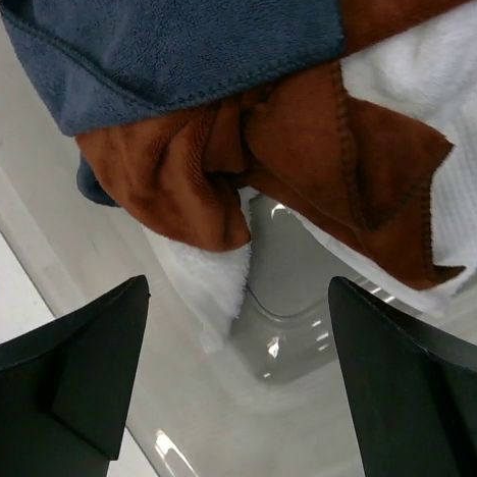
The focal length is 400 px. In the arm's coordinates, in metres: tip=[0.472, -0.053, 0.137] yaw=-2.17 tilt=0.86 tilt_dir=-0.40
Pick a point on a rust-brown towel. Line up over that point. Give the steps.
Rust-brown towel: pixel (348, 161)
Where the gripper would land: (280, 259)
Offset right in the image: about 0.040 m
Offset up in the image: about 0.050 m
Image right, in the arm's axes = (cos(yaw), sin(yaw)) = (cos(-2.17), sin(-2.17)) = (-0.564, -0.826)
Image up, in the arm's axes = (-sin(yaw), cos(yaw)) = (0.826, -0.564)
Move = offset right * image right + offset up * image up = 0.040 * (-0.564, -0.826) + 0.050 * (0.826, -0.564) = (0.019, -0.061) m
New position = tip + move = (0.472, -0.053) + (0.019, -0.061) = (0.491, -0.114) m
Distance to move = sqrt(0.019^2 + (-0.061)^2) = 0.064 m
Lined up already (within 0.02 m)? 0.064 >= 0.02, so no
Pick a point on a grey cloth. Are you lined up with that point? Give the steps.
Grey cloth: pixel (112, 56)
Where the gripper would land: (280, 259)
Offset right in the image: about -0.057 m
Offset up in the image: about 0.093 m
Image right, in the arm's axes = (cos(yaw), sin(yaw)) = (cos(-2.17), sin(-2.17)) = (-0.564, -0.826)
Image up, in the arm's axes = (-sin(yaw), cos(yaw)) = (0.826, -0.564)
Move = offset right * image right + offset up * image up = -0.057 * (-0.564, -0.826) + 0.093 * (0.826, -0.564) = (0.109, -0.005) m
New position = tip + move = (0.472, -0.053) + (0.109, -0.005) = (0.581, -0.058) m
Distance to move = sqrt(0.109^2 + (-0.005)^2) = 0.109 m
Lined up (within 0.02 m)? 0.109 >= 0.02, so no
